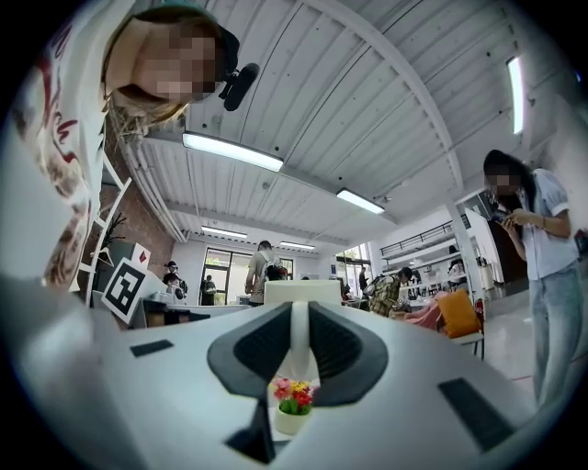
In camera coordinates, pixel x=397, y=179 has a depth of 221.2 centimeters.
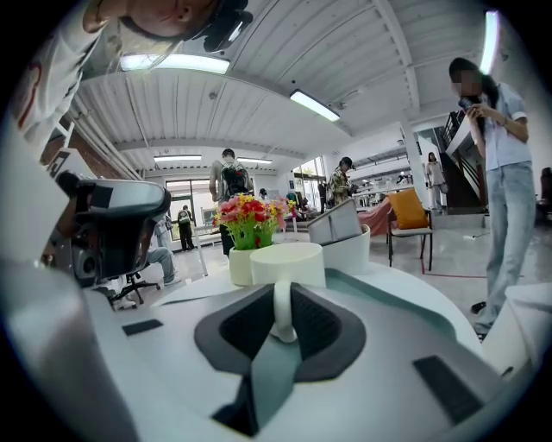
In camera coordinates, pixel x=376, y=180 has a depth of 265.7 centimeters.
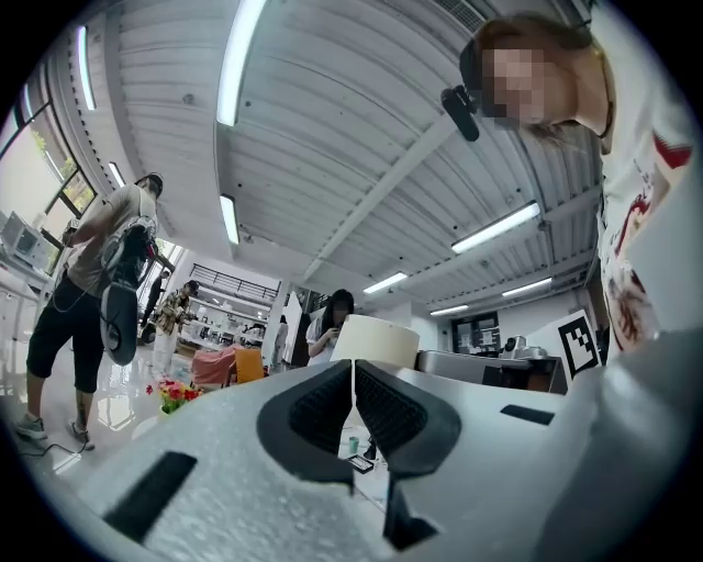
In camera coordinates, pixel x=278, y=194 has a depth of 210.4 centimeters.
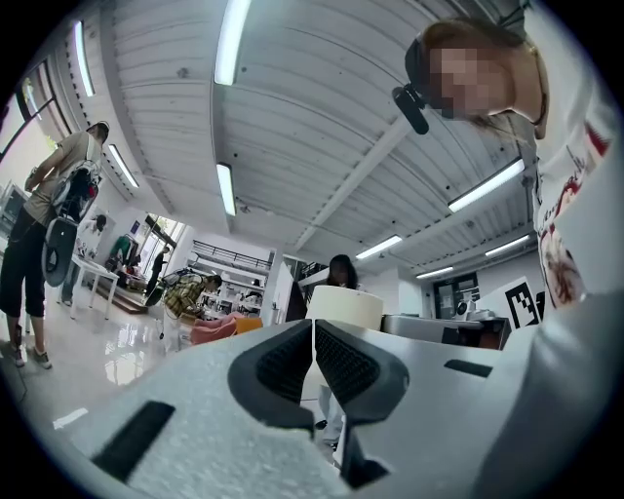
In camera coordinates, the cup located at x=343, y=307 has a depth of 14.3 centimeters.
